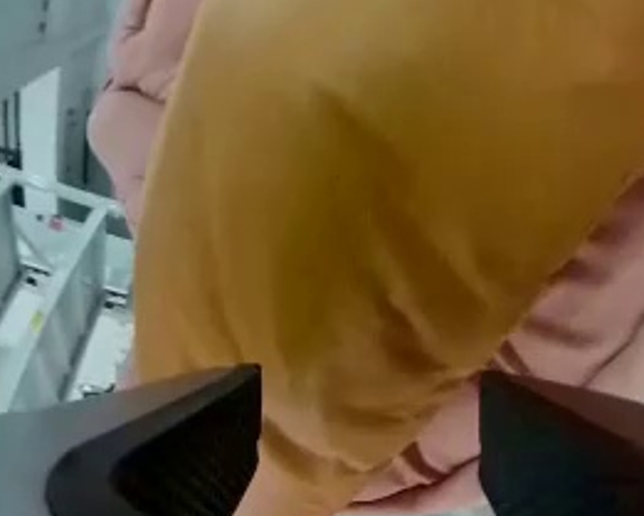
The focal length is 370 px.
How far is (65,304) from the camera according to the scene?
1.224m

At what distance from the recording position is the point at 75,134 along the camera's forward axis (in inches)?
167.62

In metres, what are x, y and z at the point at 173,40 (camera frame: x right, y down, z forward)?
(-0.252, -0.343, 0.524)

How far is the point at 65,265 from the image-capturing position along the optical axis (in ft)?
3.872

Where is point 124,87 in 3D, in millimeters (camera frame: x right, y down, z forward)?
(-383, -306, 619)

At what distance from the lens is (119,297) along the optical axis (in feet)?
6.090

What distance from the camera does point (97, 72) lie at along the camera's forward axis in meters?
4.133

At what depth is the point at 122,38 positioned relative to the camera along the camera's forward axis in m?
0.549

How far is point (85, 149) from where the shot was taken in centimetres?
461.1

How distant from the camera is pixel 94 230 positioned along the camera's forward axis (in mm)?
1353

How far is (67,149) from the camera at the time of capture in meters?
4.200
